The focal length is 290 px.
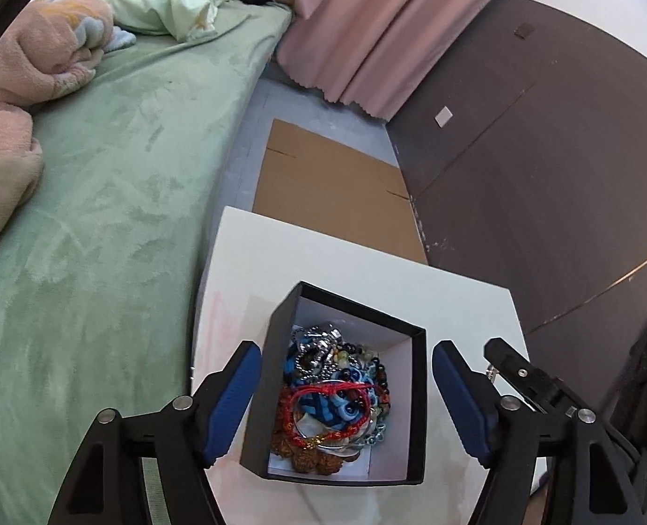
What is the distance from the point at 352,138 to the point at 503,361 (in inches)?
53.37

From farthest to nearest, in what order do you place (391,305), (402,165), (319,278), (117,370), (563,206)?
(402,165) → (563,206) → (391,305) → (319,278) → (117,370)

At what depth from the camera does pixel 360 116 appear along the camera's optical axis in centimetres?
150.0

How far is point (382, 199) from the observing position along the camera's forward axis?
115.5cm

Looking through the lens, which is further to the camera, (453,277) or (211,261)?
(453,277)

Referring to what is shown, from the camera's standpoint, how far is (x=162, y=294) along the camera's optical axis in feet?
0.610

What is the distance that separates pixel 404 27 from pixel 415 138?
1.951 feet

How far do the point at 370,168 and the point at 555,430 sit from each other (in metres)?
1.290

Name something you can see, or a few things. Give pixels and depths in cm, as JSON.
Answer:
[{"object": "white counter", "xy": [460, 303], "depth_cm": 32.7}, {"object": "black box", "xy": [342, 392], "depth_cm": 17.0}]

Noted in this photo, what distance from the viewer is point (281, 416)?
151mm

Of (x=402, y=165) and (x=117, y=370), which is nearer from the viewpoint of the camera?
(x=117, y=370)

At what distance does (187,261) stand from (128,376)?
102mm

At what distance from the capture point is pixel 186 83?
32.3cm

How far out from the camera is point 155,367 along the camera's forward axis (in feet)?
0.519

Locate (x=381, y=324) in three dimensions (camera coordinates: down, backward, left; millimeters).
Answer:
(43, -195, -40)

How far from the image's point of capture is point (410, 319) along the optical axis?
0.910ft

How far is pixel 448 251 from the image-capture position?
0.980m

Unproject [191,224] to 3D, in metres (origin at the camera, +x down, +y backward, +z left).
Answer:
(-0.033, -0.229, 0.114)
